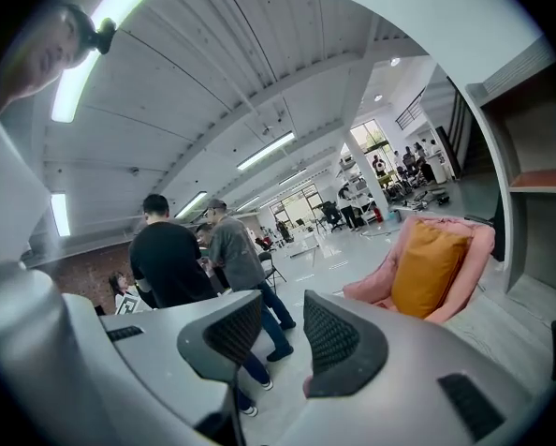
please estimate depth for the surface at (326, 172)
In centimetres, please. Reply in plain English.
In camera coordinates, the surface at (326, 172) has a depth of 468.2 centimetres.
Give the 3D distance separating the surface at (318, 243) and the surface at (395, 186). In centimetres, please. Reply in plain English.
Between the surface at (318, 243) and the surface at (395, 186), the distance is 286.7 centimetres.
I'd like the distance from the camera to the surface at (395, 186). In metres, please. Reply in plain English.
The distance between the lens and the surface at (395, 186) is 3.288 metres.
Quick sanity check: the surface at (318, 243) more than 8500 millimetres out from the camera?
No.
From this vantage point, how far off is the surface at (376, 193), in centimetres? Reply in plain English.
The range from the camera to the surface at (376, 193) is 325.7 centimetres.
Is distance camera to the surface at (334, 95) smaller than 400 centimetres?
Yes.
